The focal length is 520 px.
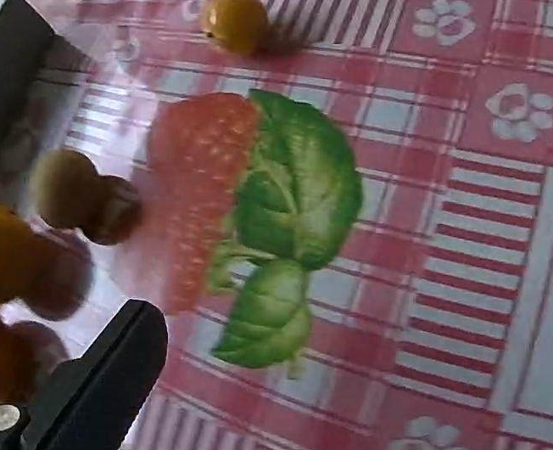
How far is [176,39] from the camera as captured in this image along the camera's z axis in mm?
196

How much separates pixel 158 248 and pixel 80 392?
85mm

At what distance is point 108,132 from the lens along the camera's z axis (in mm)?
195

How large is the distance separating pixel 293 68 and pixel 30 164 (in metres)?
0.126

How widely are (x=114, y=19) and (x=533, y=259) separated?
0.652ft

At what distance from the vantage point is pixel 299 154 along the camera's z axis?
156 millimetres

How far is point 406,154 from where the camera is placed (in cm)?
14.2

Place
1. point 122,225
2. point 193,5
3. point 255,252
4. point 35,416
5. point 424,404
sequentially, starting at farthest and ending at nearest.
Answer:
1. point 193,5
2. point 122,225
3. point 255,252
4. point 424,404
5. point 35,416

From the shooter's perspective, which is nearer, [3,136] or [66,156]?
[66,156]

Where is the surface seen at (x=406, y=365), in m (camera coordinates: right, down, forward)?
(0.032, 0.036, 0.126)

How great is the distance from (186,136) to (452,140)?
9.0cm

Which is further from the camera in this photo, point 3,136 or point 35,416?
point 3,136

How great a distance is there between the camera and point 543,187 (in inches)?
4.85

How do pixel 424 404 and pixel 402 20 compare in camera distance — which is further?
pixel 402 20

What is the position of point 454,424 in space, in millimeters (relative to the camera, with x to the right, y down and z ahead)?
(41, 51, 117)

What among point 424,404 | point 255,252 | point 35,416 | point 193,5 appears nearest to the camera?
point 35,416

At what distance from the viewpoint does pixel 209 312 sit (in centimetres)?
15.4

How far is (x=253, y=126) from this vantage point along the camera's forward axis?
16.7 cm

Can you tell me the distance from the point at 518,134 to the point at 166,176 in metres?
0.114

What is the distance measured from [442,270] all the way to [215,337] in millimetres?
68

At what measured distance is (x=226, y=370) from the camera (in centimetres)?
14.7

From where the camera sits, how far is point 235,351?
0.483 ft

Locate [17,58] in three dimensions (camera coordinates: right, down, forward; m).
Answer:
(-0.129, -0.074, 0.222)
